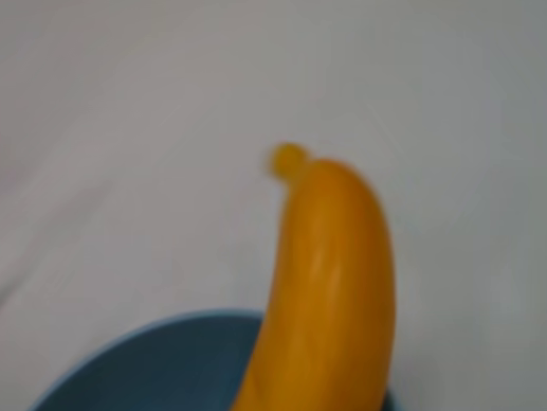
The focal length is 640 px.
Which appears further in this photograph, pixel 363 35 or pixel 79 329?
pixel 363 35

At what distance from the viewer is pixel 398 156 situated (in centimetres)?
36.4

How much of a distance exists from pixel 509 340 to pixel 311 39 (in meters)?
0.25

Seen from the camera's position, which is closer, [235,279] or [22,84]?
[235,279]

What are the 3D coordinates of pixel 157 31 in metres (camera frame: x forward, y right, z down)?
(0.502, -0.089, -0.134)

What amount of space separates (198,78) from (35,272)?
0.17 meters

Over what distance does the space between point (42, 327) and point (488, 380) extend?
0.22 metres

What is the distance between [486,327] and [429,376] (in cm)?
3.6

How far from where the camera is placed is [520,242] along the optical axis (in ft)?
1.03

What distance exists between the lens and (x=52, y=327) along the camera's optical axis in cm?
34.1

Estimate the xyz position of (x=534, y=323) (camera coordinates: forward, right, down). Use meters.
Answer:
(0.287, 0.118, 0.053)

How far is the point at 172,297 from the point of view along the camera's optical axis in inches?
13.40

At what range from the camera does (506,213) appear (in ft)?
1.06

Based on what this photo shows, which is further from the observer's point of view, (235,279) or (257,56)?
(257,56)

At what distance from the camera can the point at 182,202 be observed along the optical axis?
0.38 meters

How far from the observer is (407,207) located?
1.122 ft

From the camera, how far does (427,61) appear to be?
40.4cm

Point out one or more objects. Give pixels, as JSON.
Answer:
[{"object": "bowl", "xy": [129, 398]}, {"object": "banana", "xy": [324, 315]}]
